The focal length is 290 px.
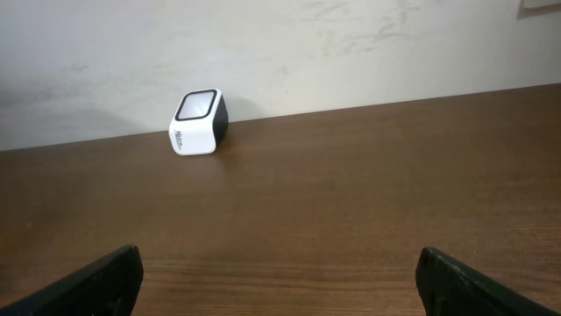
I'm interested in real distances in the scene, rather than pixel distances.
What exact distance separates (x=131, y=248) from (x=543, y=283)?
309 millimetres

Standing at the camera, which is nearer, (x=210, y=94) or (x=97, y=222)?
(x=97, y=222)

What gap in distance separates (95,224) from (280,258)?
294 millimetres

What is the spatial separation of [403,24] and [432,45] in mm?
69

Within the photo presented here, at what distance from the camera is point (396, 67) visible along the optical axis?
550 mm

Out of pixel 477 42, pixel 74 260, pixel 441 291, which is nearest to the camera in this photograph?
pixel 441 291

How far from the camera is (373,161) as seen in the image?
1.388 ft

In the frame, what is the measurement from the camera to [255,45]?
0.563 m

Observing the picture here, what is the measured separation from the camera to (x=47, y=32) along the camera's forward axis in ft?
1.974

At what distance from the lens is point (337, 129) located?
530 millimetres

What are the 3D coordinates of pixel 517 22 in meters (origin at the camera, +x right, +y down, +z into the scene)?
(0.414, -0.232, 0.487)

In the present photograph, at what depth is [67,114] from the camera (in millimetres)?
706

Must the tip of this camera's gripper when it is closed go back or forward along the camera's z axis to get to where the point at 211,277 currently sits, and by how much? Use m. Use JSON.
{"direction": "forward", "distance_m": 0.202}

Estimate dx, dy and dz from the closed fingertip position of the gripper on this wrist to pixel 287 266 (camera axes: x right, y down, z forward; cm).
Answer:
(1.0, 7.8, 19.8)

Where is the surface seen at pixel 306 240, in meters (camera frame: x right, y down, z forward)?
(0.032, 0.093, 0.318)

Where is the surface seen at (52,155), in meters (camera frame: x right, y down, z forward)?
(-0.552, -0.003, 0.688)

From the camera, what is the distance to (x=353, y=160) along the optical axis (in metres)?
0.435

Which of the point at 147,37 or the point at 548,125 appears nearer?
the point at 548,125

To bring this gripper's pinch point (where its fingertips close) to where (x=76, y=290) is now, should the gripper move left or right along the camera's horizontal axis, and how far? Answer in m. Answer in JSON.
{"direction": "left", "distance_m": 0.047}

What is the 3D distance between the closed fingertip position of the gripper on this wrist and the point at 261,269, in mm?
217

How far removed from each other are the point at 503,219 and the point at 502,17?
393 mm

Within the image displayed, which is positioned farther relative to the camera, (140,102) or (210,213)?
(140,102)

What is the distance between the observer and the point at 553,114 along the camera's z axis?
0.443m

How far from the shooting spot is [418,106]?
552 millimetres

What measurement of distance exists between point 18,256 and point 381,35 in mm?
669

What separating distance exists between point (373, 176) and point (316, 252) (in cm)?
14.8

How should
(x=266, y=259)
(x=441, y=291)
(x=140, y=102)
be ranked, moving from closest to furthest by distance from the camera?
1. (x=441, y=291)
2. (x=266, y=259)
3. (x=140, y=102)
